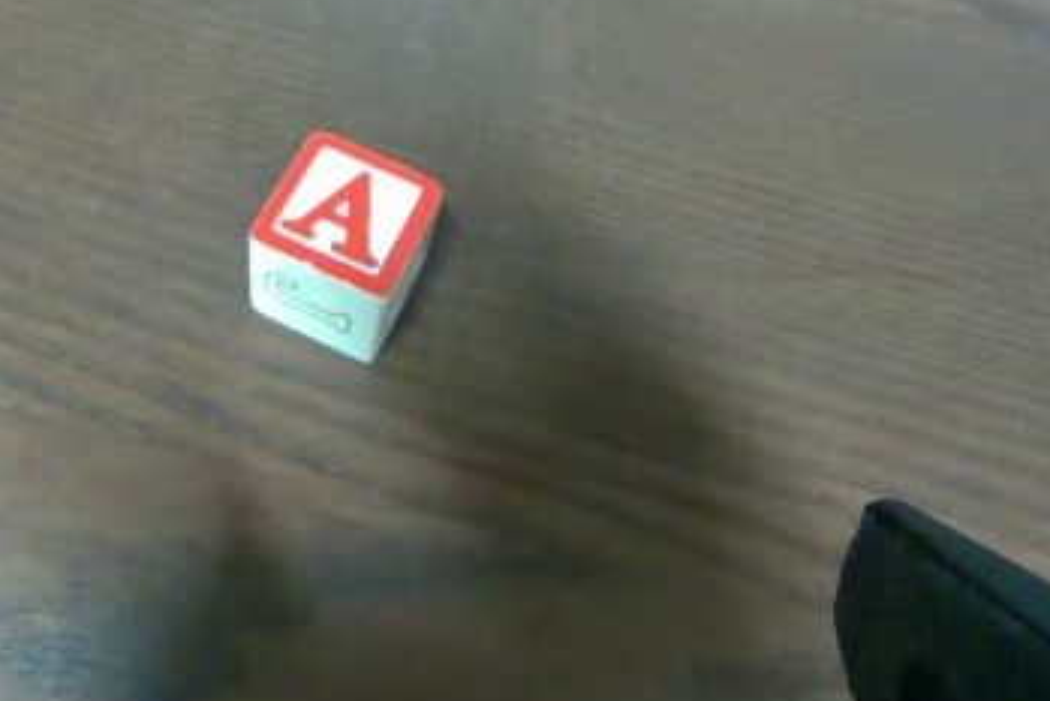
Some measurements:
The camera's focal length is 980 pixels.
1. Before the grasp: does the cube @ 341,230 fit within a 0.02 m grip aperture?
no
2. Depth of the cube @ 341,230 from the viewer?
18.8 cm
